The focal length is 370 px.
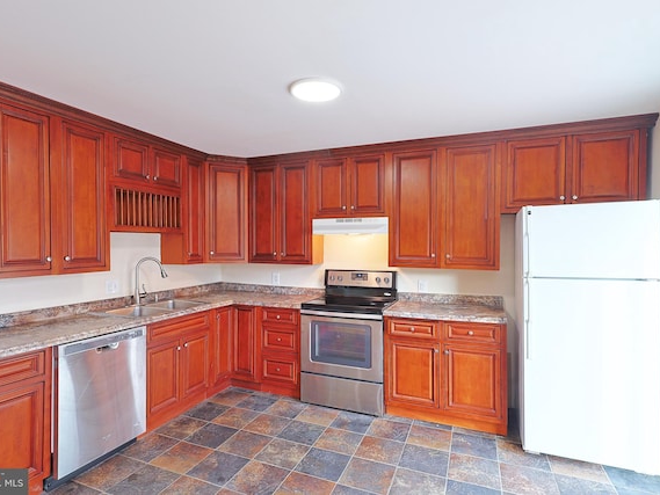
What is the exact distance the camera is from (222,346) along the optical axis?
355 cm

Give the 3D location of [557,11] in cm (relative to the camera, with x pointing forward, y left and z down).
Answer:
(146, -88, -91)

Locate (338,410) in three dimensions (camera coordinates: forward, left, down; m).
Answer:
(3.23, -0.07, 1.42)

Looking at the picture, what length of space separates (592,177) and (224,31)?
2729 mm

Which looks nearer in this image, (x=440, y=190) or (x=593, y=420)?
(x=593, y=420)

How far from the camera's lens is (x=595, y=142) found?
2798 mm

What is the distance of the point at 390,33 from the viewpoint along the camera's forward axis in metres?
1.59

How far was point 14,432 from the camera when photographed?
1931mm

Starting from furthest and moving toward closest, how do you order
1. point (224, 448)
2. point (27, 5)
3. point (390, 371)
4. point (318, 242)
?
point (318, 242) → point (390, 371) → point (224, 448) → point (27, 5)

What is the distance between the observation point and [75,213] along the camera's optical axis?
2484 millimetres

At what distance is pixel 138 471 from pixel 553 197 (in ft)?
11.4

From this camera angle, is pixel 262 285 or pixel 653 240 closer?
pixel 653 240

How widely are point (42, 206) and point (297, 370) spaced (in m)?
2.37

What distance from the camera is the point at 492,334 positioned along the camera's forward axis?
9.30 ft

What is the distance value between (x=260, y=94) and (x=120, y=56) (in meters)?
0.75

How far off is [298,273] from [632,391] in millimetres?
2866

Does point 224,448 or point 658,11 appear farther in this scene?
point 224,448

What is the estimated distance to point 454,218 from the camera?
3.17 metres

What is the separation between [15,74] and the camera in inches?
75.9

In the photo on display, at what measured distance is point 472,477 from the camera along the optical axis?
2308 millimetres

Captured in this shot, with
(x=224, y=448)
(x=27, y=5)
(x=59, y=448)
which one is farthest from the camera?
(x=224, y=448)

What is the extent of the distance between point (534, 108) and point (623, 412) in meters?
1.99

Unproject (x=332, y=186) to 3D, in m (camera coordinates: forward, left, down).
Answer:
(3.58, -0.02, -0.59)
